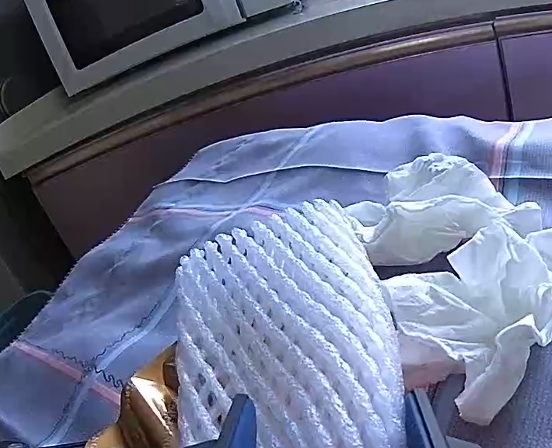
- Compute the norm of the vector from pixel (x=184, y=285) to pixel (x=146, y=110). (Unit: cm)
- Close to 51.2 cm.
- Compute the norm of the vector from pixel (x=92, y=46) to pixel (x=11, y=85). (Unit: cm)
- Close to 16.6 cm.
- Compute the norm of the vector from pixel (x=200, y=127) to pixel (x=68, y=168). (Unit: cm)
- Close to 22.8 cm.
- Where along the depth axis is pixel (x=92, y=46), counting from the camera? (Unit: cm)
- Its depth is about 79.7 cm.
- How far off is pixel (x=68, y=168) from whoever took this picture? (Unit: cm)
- Estimated at 68.7 cm.
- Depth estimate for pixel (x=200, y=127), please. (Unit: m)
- It's about 0.635 m away.
